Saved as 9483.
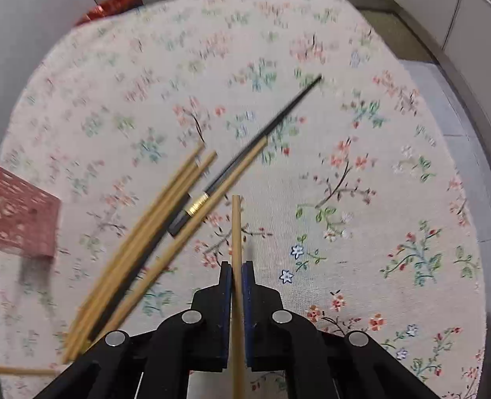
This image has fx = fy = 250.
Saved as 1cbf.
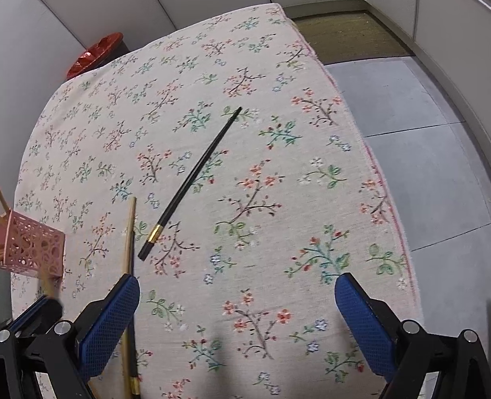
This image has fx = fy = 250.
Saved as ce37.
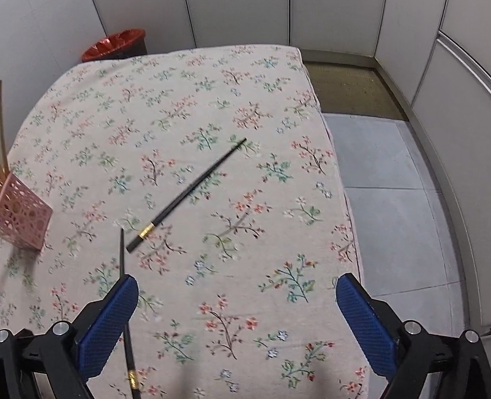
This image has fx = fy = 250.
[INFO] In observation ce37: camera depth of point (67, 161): 32.7 cm.
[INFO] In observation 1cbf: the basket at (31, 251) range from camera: 22.2 cm.
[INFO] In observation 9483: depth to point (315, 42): 22.9 cm.
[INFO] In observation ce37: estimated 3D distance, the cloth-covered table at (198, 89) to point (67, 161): 25.5 cm.
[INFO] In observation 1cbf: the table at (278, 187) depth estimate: 21.5 cm.
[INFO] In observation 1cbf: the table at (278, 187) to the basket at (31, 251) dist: 31.4 cm.
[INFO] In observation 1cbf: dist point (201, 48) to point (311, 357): 43.0 cm.
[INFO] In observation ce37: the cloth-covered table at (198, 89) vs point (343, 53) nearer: The cloth-covered table at (198, 89).
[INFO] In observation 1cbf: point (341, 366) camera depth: 14.0 cm.
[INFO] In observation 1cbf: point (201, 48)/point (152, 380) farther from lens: Point (201, 48).
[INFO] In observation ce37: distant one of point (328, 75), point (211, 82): Point (328, 75).
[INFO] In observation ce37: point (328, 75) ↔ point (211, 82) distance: 76.0 cm.
